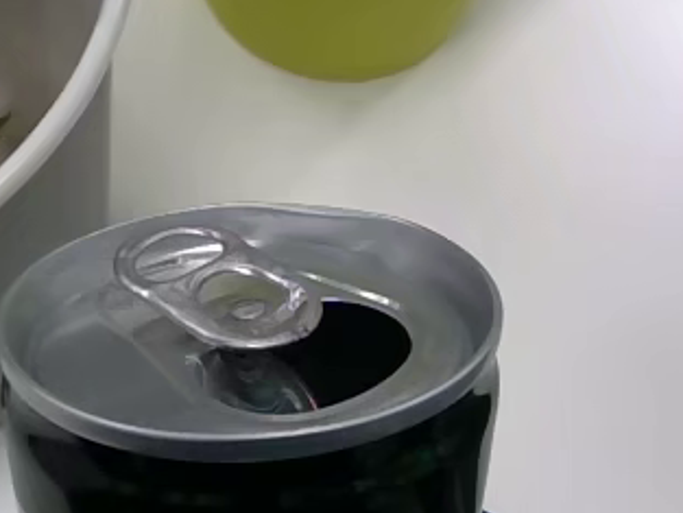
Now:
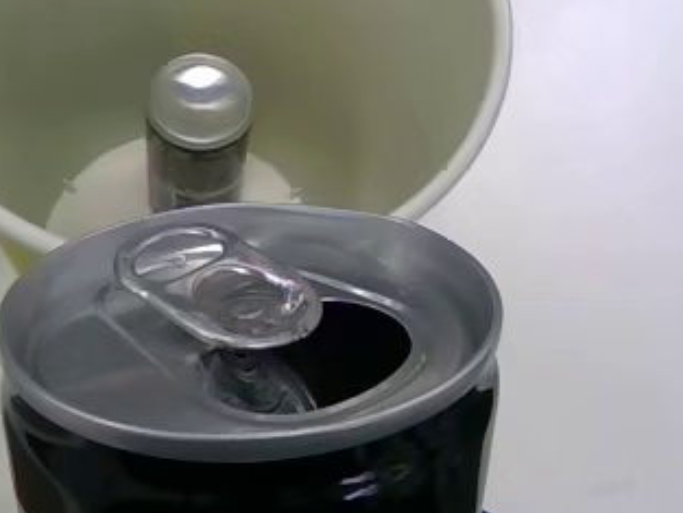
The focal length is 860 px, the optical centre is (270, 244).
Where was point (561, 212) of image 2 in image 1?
out of view
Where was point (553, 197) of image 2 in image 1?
out of view
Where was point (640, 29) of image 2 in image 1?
out of view
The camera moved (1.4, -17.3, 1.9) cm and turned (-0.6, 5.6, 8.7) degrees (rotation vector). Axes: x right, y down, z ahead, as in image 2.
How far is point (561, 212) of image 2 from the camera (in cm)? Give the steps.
In image 1: out of view, so can't triangulate
Depth by eye ≈ 51.9 cm
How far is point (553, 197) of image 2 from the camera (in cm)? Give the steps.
In image 1: out of view, so can't triangulate
Depth by eye ≈ 52.2 cm
